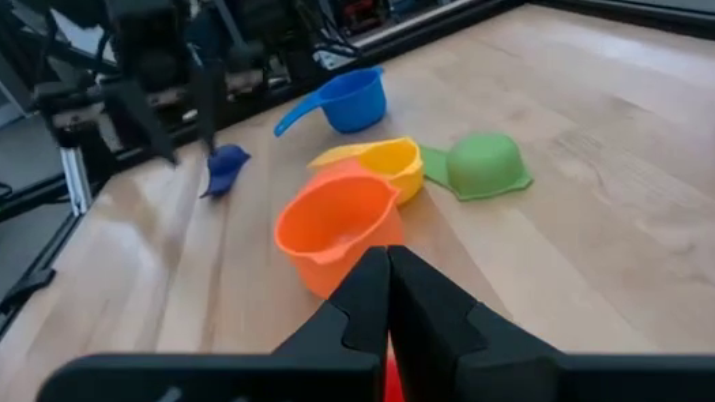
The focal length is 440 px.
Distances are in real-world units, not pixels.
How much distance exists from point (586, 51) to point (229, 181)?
0.423 metres

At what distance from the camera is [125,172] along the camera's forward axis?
2.228ft

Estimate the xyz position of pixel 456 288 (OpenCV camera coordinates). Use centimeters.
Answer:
(1.8, 1.6, 8.2)

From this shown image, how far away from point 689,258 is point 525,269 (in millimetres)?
82

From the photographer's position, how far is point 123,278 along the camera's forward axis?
0.419 meters

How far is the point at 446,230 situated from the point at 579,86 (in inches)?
8.75

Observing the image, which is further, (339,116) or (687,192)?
(339,116)

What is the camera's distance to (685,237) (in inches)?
9.88

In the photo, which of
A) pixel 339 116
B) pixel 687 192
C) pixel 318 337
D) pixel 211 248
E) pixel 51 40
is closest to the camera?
pixel 318 337

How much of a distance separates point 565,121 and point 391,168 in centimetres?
15.6

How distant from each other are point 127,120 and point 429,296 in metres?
0.329

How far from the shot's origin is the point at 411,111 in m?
0.507

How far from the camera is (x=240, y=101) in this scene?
2.225 feet

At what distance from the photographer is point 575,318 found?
0.769ft

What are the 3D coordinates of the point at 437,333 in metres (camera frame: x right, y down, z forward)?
(0.012, 0.019, 0.066)

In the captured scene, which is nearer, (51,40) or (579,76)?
(579,76)

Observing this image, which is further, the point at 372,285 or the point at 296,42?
the point at 296,42

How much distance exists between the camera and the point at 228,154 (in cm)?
53.9

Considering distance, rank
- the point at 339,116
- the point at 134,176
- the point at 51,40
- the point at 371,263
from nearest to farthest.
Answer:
the point at 371,263
the point at 339,116
the point at 51,40
the point at 134,176

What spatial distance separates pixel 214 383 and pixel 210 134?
336 millimetres

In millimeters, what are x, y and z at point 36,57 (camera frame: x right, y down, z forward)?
(-448, -199, 585)

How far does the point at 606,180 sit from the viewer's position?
30.9 centimetres

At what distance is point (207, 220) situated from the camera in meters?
0.460
